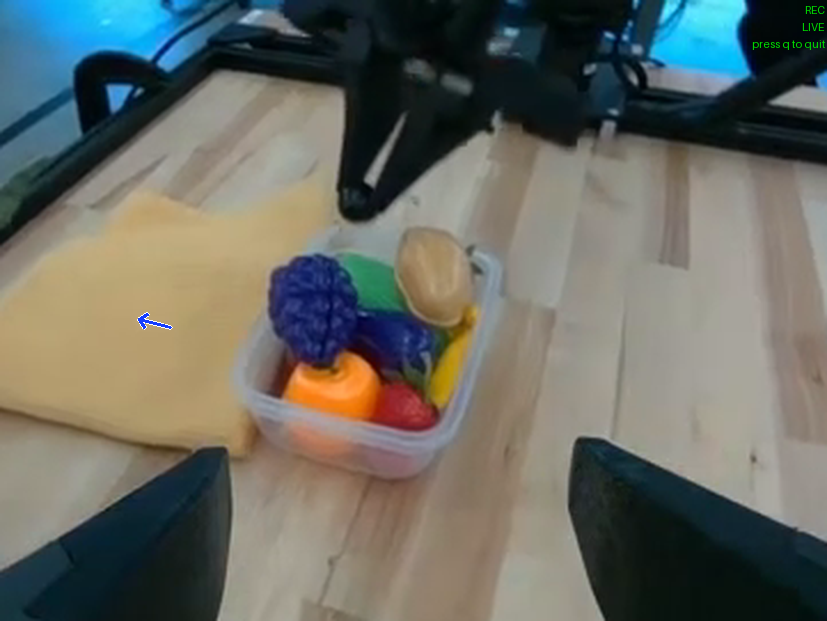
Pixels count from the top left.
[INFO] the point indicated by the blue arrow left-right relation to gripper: Left
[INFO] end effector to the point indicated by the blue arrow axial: 13.3 in
